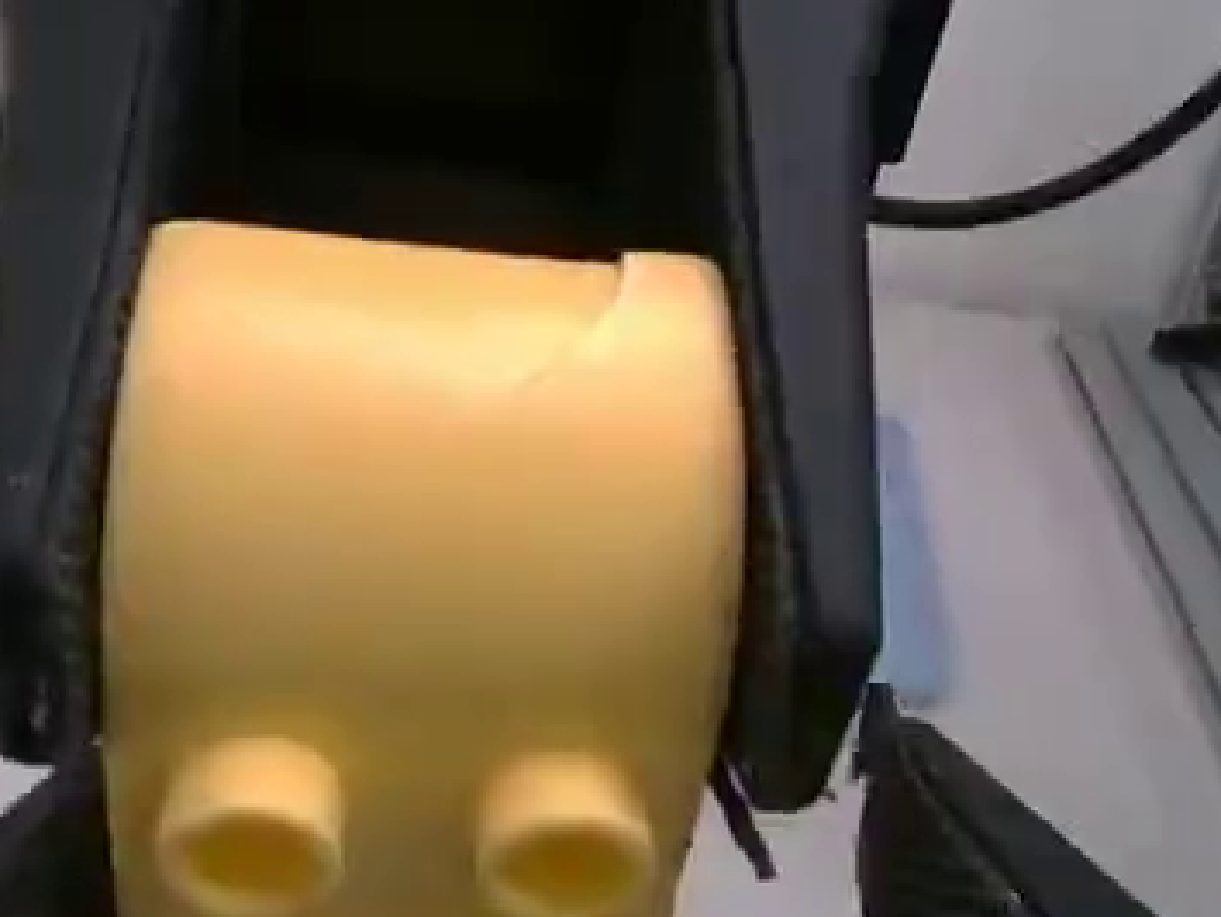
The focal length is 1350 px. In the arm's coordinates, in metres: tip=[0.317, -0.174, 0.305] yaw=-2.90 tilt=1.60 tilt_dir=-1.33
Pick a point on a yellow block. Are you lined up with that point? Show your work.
Yellow block: pixel (412, 577)
Spot straight below the gripper: (508, 797)
Gap right in the image ≈ -0.006 m
Gap up in the image ≈ -0.018 m (measured in the arm's xy plane; from this camera angle, the point appears above the landing spot)
Image right, in the arm's axes = (cos(yaw), sin(yaw)) = (cos(-2.90), sin(-2.90)) = (-0.971, -0.239)
Image up, in the arm's axes = (-sin(yaw), cos(yaw)) = (0.239, -0.971)
Move = gap right * image right + gap up * image up = -0.006 * (-0.971, -0.239) + (-0.018) * (0.239, -0.971) = (0.002, 0.019) m
New position = tip + move = (0.317, -0.174) + (0.002, 0.019) = (0.319, -0.155) m
Length of the move = sqrt(0.002^2 + 0.019^2) = 0.019 m
Lined up (within 0.02 m)? 0.019 < 0.02, so yes
